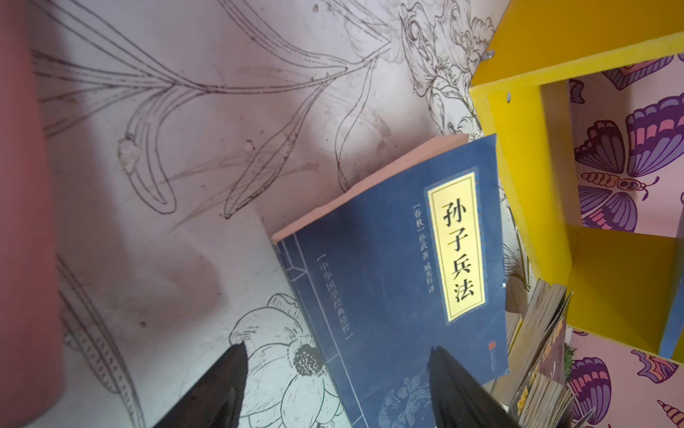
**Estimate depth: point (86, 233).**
Around 80 mm.

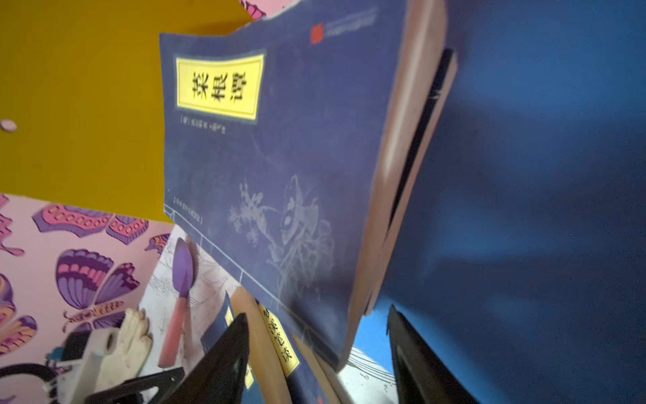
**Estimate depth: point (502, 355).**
Around 91 mm.

